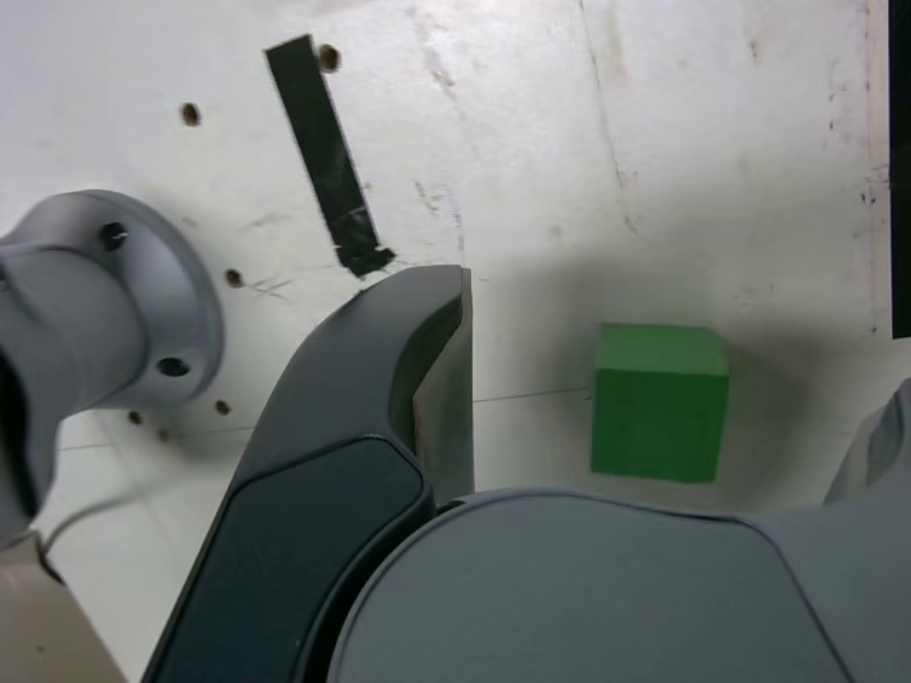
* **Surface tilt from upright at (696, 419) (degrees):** 86
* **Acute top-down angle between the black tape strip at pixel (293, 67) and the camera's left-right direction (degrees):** 70
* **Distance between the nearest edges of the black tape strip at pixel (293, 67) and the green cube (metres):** 0.085
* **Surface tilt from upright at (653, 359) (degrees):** 1
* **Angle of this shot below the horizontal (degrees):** 62
